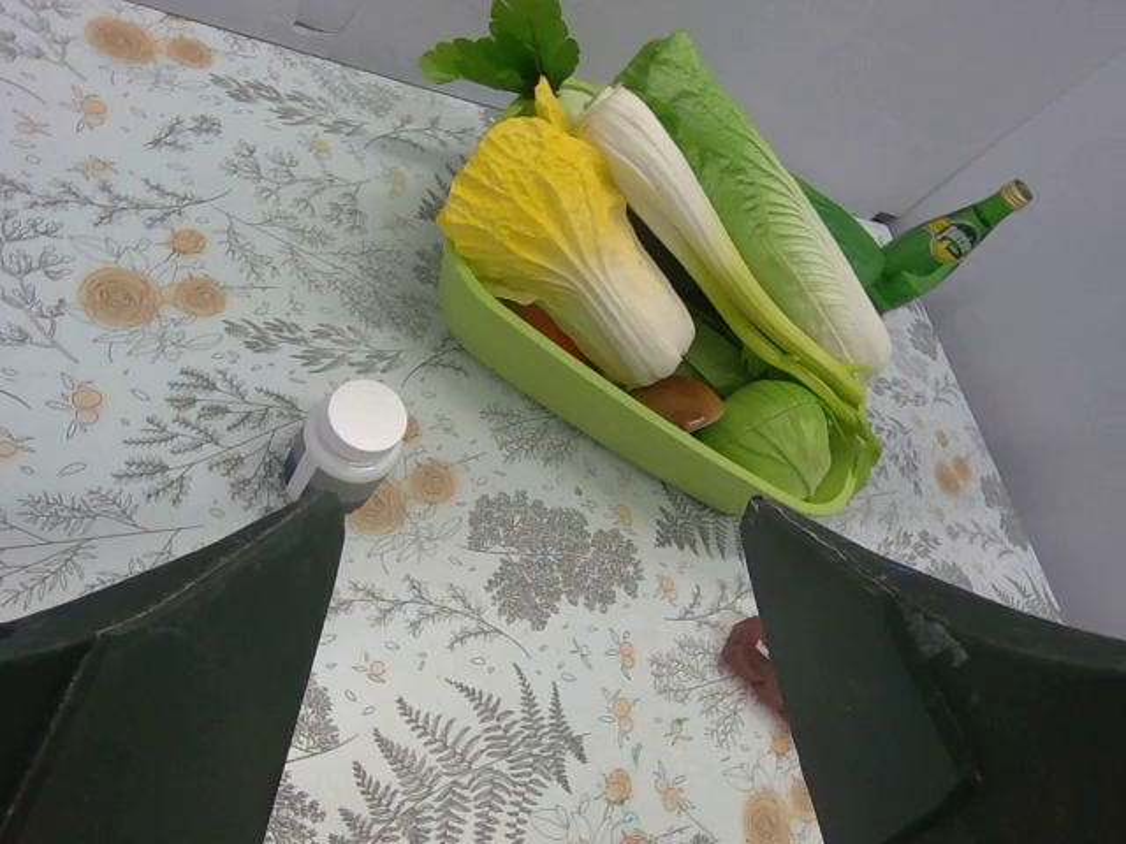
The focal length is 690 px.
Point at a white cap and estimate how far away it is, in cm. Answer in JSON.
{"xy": [365, 414], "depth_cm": 32.9}
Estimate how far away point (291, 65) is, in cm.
51.7
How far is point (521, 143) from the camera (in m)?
0.374
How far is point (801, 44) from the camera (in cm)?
63.9
